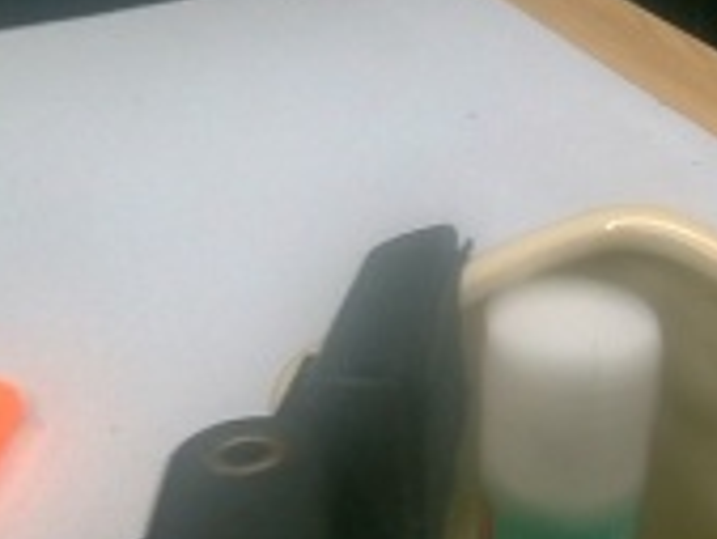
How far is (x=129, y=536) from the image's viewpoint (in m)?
0.235

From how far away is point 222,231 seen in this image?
0.331 m

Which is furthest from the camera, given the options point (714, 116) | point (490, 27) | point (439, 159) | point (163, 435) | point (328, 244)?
point (490, 27)

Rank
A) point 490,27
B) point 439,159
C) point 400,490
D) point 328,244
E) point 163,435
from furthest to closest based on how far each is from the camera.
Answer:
point 490,27, point 439,159, point 328,244, point 163,435, point 400,490

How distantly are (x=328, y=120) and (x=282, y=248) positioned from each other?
3.37 inches

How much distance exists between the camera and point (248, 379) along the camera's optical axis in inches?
10.83

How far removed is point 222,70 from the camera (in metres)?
0.423

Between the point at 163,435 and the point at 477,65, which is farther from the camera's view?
the point at 477,65

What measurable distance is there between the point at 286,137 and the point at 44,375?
0.141m

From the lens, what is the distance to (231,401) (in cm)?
26.9

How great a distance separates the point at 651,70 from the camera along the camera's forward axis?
1.506 ft

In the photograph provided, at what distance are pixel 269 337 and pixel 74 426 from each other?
58mm

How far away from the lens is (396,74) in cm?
42.1

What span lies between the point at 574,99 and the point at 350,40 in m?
0.114

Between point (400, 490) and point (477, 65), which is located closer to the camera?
point (400, 490)

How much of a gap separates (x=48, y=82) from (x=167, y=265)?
14.1 cm

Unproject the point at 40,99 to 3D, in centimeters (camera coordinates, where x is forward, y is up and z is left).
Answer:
(40.4, 6.9, 12.6)

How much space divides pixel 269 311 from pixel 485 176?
0.107 metres

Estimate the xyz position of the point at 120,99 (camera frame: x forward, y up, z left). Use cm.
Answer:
(40.4, 7.0, 9.5)

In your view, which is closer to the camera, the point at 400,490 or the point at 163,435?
the point at 400,490

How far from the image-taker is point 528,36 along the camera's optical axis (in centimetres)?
45.2

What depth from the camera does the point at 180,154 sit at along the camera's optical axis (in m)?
0.371

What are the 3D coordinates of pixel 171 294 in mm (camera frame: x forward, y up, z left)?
(307, -8, 57)
